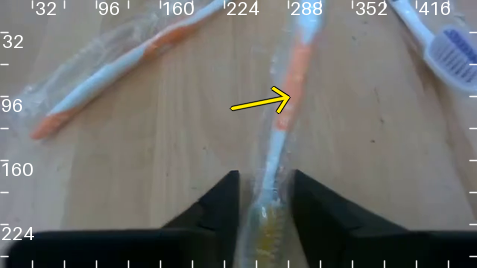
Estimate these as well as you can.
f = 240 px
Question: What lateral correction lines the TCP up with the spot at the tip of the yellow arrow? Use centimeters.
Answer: right by 1.4 centimetres

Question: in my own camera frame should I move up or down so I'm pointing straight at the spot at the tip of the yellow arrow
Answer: up

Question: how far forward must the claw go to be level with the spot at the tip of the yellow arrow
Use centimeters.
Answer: 3.0 centimetres

